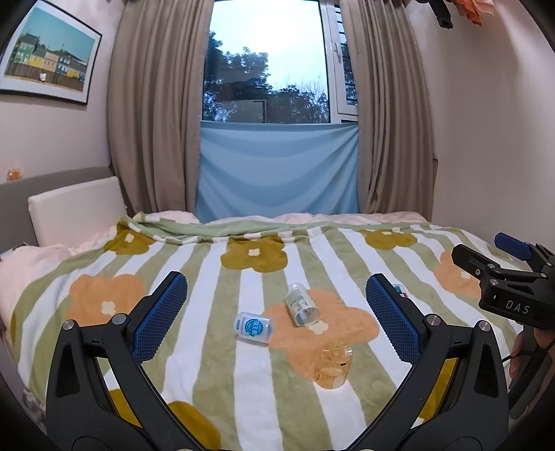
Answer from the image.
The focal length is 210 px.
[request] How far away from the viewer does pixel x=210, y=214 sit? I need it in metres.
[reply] Approx. 1.325 m.
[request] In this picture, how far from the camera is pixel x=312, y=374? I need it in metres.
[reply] Approx. 0.309 m.
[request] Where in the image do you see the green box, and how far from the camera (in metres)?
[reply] I don't see any green box in this image.
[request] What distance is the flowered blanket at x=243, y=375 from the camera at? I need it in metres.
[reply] Approx. 0.306 m.
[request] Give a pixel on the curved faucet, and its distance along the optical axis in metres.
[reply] I can't find the curved faucet in this picture.
